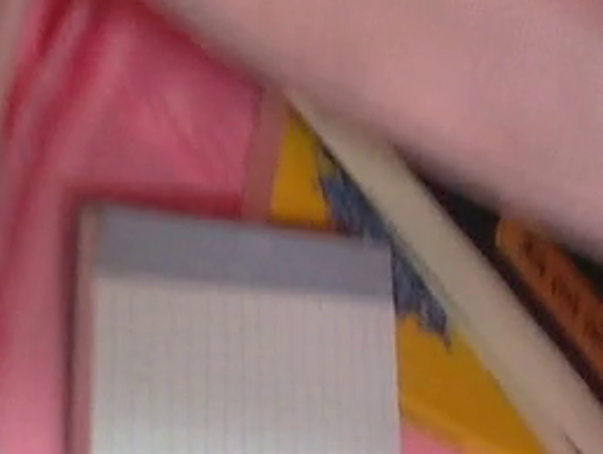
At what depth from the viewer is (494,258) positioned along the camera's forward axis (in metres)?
0.278

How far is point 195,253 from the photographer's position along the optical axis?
230 mm

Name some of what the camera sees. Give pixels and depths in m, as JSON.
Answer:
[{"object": "dark book", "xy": [552, 338], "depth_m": 0.285}]

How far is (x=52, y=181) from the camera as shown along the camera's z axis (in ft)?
0.729

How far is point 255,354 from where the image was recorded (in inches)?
9.17

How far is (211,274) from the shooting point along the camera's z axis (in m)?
0.231

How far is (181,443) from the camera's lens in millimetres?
213

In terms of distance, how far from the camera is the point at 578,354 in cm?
29.1

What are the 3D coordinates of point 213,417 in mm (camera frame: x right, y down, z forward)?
(-21, 46, 220)

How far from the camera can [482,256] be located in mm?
275
